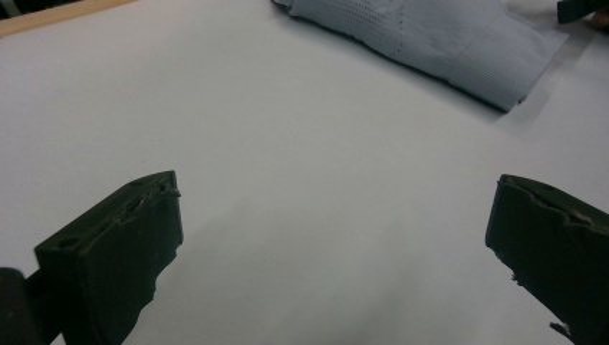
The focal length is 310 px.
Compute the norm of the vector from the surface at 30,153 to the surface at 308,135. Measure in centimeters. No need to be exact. ~18 cm
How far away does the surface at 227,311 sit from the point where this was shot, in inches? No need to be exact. I'd estimate 6 in.
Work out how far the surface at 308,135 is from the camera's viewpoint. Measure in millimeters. About 219 mm.
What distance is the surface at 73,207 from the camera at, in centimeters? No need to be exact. Estimated at 17 cm.
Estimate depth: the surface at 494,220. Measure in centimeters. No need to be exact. The depth is 8 cm.
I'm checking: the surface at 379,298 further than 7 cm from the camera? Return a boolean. True
